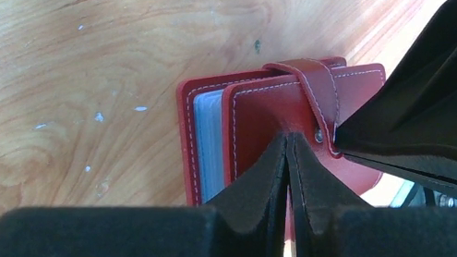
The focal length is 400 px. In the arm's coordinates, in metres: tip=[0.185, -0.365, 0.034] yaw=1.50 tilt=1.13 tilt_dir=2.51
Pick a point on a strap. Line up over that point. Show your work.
Strap: at (312, 72)
Going straight down, the gripper lands at: (286, 139)
Error right in the image: about 0.015 m
Error up in the image: about 0.025 m
Image right, in the arm's axes = (cos(yaw), sin(yaw)) = (cos(1.50), sin(1.50)) = (0.071, 0.997)
Image up, in the arm's axes = (-sin(yaw), cos(yaw)) = (-0.997, 0.071)
Move = error right * image right + error up * image up = 0.015 * (0.071, 0.997) + 0.025 * (-0.997, 0.071) = (-0.024, 0.017) m
Target = tip + move = (0.185, -0.365) + (-0.024, 0.017) = (0.161, -0.348) m
Distance to move = sqrt((-0.024)^2 + 0.017^2) = 0.029 m
Already lined up (within 0.02 m)? 0.029 >= 0.02, so no
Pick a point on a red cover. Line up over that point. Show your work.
Red cover: at (302, 100)
Going straight down, the gripper lands at: (286, 139)
Error right in the image: about 0.011 m
Error up in the image: about 0.014 m
Image right, in the arm's axes = (cos(yaw), sin(yaw)) = (cos(1.50), sin(1.50)) = (0.071, 0.997)
Image up, in the arm's axes = (-sin(yaw), cos(yaw)) = (-0.997, 0.071)
Move = error right * image right + error up * image up = 0.011 * (0.071, 0.997) + 0.014 * (-0.997, 0.071) = (-0.013, 0.012) m
Target = tip + move = (0.185, -0.365) + (-0.013, 0.012) = (0.172, -0.353) m
Distance to move = sqrt((-0.013)^2 + 0.012^2) = 0.018 m
Already lined up (within 0.02 m)? 0.018 < 0.02, so yes
